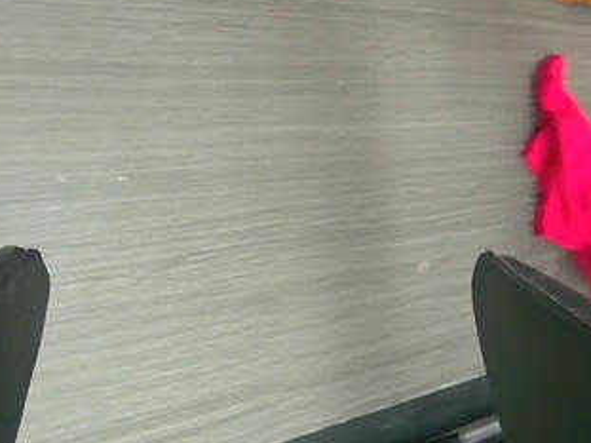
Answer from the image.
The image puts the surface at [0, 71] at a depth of 35.7 centimetres.
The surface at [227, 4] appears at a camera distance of 43.8 centimetres.
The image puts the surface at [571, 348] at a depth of 10.5 centimetres.
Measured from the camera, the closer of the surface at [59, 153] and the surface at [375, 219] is the surface at [59, 153].
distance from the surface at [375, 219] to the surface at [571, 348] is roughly 42.1 centimetres
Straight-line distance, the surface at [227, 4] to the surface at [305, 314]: 20.1 centimetres.
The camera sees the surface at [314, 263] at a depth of 49.2 centimetres.
